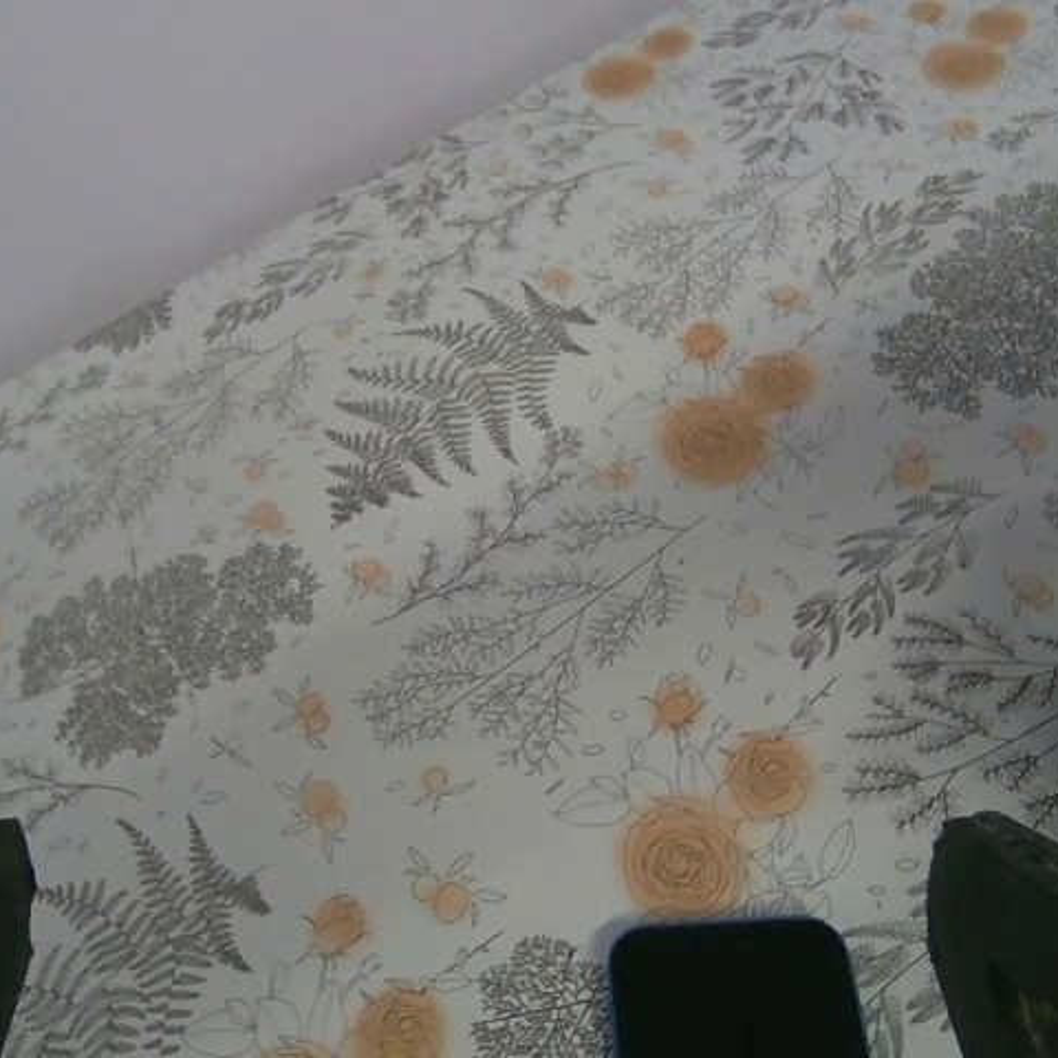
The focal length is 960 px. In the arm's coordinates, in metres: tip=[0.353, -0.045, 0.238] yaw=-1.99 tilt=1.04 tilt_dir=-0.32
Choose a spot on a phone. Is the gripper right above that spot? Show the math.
Phone: pixel (737, 990)
Going straight down, the gripper lands: below the image
Offset right in the image ≈ 0.039 m
Offset up in the image ≈ 0.020 m
Image right, in the arm's axes = (cos(yaw), sin(yaw)) = (cos(-1.99), sin(-1.99)) = (-0.407, -0.913)
Image up, in the arm's axes = (-sin(yaw), cos(yaw)) = (0.913, -0.407)
Move = offset right * image right + offset up * image up = 0.039 * (-0.407, -0.913) + 0.020 * (0.913, -0.407) = (0.002, -0.044) m
Target = tip + move = (0.353, -0.045) + (0.002, -0.044) = (0.355, -0.089) m
Distance to move = sqrt(0.002^2 + (-0.044)^2) = 0.044 m
Lined up (within 0.02 m)? 0.044 >= 0.02, so no
